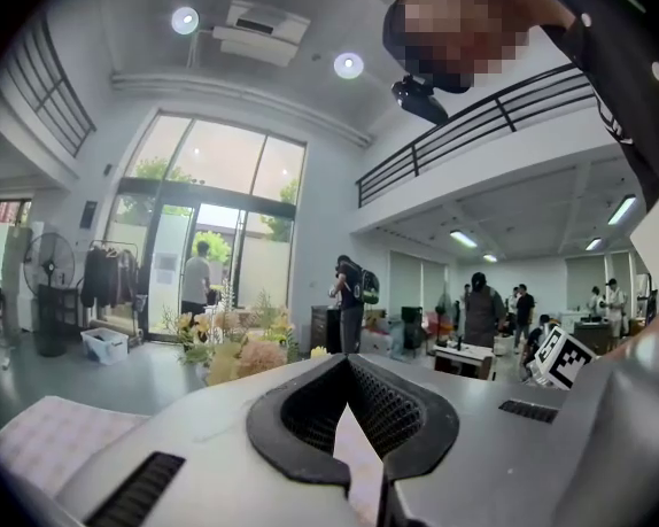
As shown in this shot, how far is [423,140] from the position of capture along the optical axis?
2.218 metres

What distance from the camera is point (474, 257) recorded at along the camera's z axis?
15.331 feet

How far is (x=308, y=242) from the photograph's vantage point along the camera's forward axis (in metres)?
3.164

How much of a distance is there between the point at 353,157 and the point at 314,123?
1221 mm

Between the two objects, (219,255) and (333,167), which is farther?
(333,167)

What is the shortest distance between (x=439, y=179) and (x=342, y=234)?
2.066 meters

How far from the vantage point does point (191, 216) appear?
2.422m

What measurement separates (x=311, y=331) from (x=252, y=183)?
9.332ft

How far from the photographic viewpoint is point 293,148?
3436 mm

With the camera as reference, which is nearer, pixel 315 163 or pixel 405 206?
pixel 405 206

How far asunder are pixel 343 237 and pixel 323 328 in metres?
1.918

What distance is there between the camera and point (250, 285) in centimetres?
282.6

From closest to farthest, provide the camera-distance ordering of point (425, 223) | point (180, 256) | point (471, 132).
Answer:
point (471, 132), point (180, 256), point (425, 223)

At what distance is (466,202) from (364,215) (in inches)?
71.78

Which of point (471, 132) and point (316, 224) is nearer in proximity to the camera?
point (471, 132)

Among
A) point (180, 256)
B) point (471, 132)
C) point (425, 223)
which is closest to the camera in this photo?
point (471, 132)

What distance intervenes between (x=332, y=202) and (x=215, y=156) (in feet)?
7.991

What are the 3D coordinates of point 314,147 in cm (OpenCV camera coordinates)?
(-36.3, -252.8, 341.3)

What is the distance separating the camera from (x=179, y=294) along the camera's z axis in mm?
2225

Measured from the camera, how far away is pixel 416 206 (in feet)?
7.245

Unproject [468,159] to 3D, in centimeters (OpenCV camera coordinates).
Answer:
(158.9, -123.9, 149.4)

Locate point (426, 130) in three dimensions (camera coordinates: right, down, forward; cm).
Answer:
(149.8, -214.4, 214.3)

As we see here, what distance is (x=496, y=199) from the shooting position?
2.004 meters
